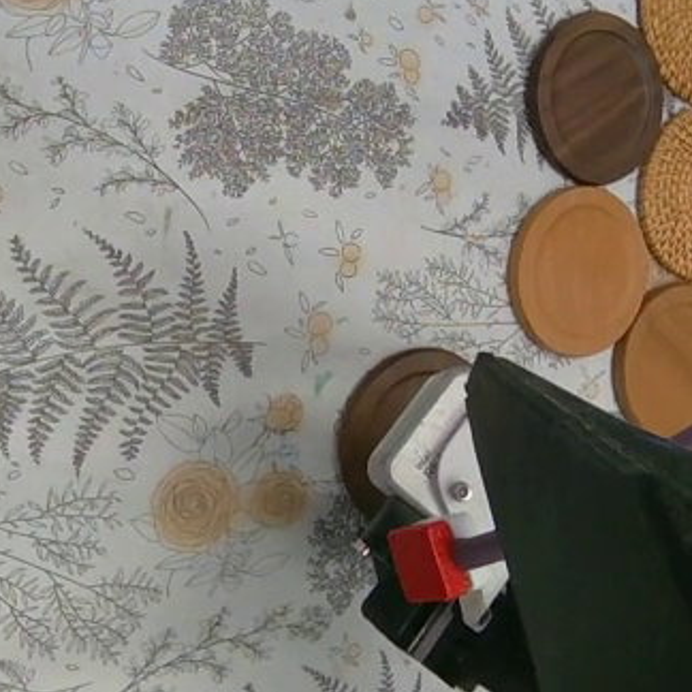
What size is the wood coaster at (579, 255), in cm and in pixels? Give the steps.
Physical size ~ 8.7 cm
Opposite edges: (578, 189), (578, 355)
Size in the image = 355 - 189 = 166 px
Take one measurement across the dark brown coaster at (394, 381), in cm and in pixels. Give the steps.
Physical size ~ 7.6 cm
Opposite edges: (344, 483), (429, 348)
Size in the image = sqrt((429 - 344)**2 + (483 - 348)**2) = 160 px
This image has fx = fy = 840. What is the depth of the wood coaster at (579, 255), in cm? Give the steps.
Distance = focal length * physical size / size in the image = 840 * 8.7 / 166 = 44.0 cm
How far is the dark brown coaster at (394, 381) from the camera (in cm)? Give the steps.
Distance = focal length * physical size / size in the image = 840 * 7.6 / 160 = 39.9 cm
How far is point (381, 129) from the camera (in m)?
0.394
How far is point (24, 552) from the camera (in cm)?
34.2
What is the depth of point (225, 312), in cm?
36.9
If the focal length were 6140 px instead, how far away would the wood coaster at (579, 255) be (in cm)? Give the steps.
Distance = focal length * physical size / size in the image = 6140 * 8.7 / 166 = 321.8 cm
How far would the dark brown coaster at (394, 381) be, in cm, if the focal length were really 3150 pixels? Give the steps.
Distance = focal length * physical size / size in the image = 3150 * 7.6 / 160 = 149.6 cm
